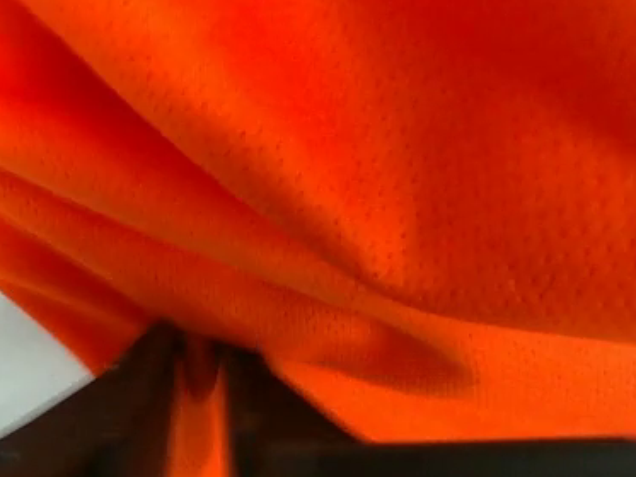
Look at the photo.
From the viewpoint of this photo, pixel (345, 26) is 3.9 inches away.
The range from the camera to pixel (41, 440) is 2.9 inches.
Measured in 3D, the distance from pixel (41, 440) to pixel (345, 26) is 2.8 inches.
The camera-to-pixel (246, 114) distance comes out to 3.8 inches.
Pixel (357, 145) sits 3.9 inches from the camera.
